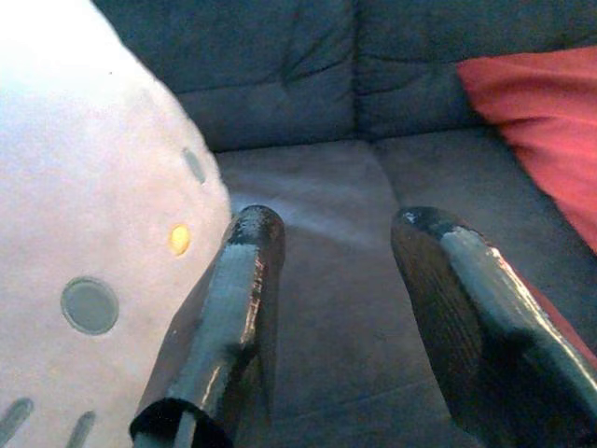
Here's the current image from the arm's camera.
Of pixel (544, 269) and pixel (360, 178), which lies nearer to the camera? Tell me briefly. Should be pixel (544, 269).
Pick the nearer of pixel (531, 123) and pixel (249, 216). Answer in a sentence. It's pixel (249, 216).
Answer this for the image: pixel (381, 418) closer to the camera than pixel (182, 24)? Yes.
